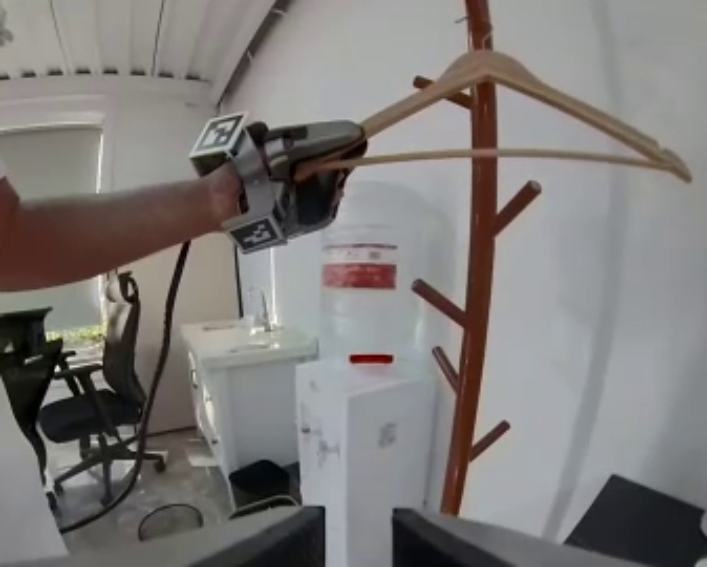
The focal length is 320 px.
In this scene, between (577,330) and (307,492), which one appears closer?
(577,330)

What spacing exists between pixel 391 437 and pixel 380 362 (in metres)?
0.192

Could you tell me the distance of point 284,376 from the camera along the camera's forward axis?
52.00 inches

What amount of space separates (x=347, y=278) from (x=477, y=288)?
40.3 cm

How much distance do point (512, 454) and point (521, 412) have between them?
10.7 centimetres

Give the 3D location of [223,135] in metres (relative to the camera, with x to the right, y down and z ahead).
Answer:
(-0.145, -0.171, 0.343)

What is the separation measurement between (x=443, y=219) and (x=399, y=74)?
504 mm

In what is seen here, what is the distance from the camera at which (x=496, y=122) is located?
0.371m

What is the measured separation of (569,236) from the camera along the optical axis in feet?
1.745

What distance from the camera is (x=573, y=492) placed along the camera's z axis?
1.517ft

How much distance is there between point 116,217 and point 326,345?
1.986ft

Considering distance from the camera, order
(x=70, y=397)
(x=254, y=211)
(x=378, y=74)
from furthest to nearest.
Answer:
(x=70, y=397), (x=378, y=74), (x=254, y=211)

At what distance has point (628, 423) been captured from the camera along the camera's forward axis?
16.04 inches

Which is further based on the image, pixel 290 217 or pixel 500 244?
pixel 500 244

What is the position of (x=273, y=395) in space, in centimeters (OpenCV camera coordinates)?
(-35.4, 48.2, 129.6)

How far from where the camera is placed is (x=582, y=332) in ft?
1.648

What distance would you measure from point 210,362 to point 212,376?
0.062m

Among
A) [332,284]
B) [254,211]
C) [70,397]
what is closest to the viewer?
[254,211]

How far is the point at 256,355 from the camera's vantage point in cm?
125.3

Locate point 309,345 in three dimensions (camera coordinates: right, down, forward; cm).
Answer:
(-19.7, 27.1, 137.4)

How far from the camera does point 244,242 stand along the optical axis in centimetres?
35.2

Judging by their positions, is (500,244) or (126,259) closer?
(126,259)

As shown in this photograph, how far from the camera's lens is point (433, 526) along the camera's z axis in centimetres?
7.8
